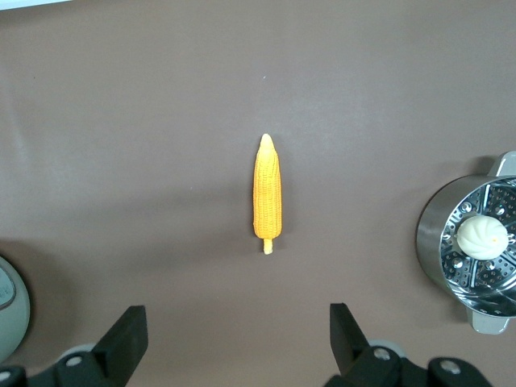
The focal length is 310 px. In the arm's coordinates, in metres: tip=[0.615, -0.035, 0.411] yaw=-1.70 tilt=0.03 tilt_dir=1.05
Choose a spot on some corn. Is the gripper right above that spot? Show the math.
Corn: at (268, 179)
Where the gripper would land: (257, 206)
Error right in the image ≈ 0.019 m
Error up in the image ≈ 0.047 m
Image right, in the arm's axes = (cos(yaw), sin(yaw)) = (cos(-1.70), sin(-1.70)) = (-0.129, -0.992)
Image up, in the arm's axes = (-sin(yaw), cos(yaw)) = (0.992, -0.129)
Move = error right × image right + error up × image up = 0.019 × (-0.129, -0.992) + 0.047 × (0.992, -0.129) = (0.044, -0.025) m
New position = tip + move = (0.615, -0.035) + (0.044, -0.025) = (0.659, -0.060) m
Distance to move = √(0.044² + (-0.025)²) = 0.051 m
Lined up (within 0.02 m)? 0.051 ≥ 0.02, so no
